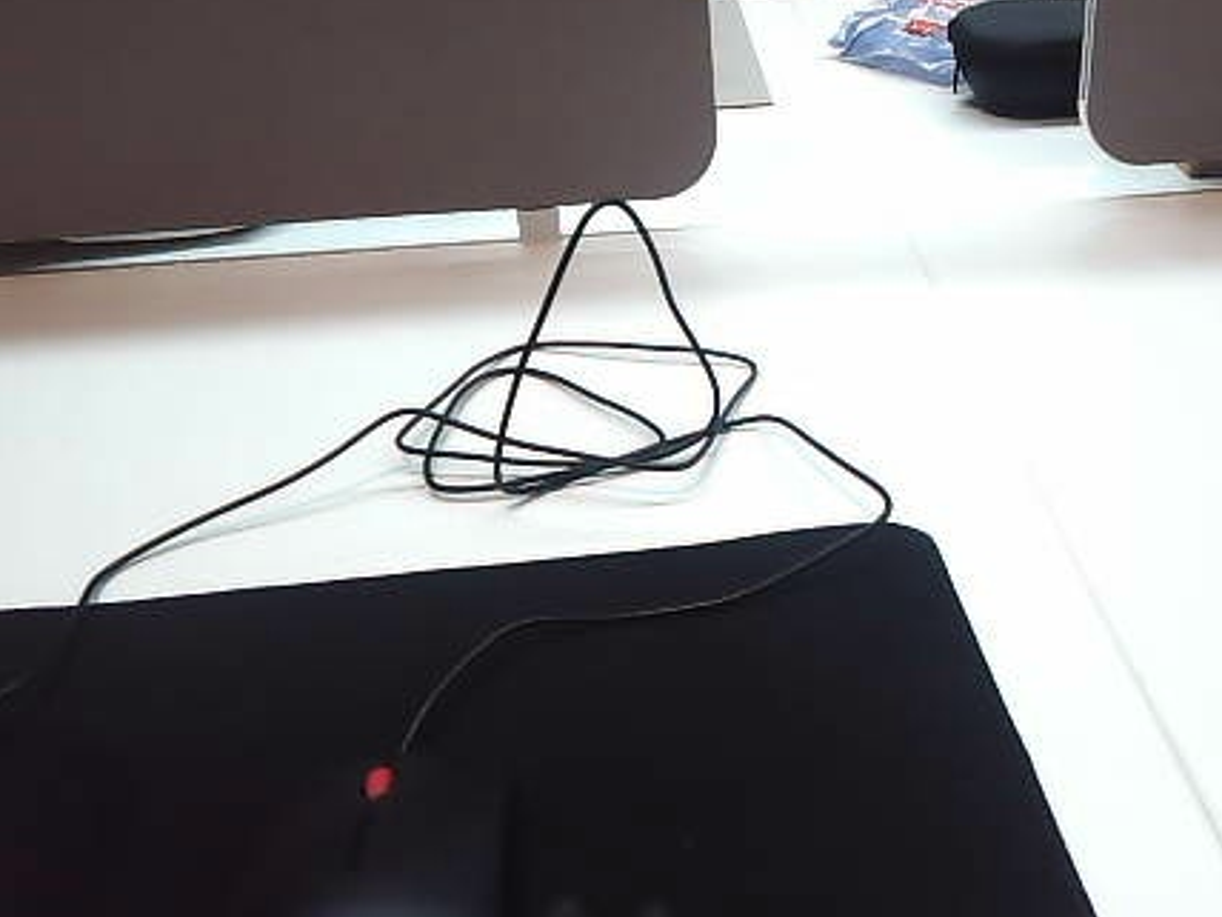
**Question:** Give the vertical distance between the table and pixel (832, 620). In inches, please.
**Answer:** 0.0 inches

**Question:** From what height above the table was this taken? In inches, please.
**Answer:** 9.2 inches

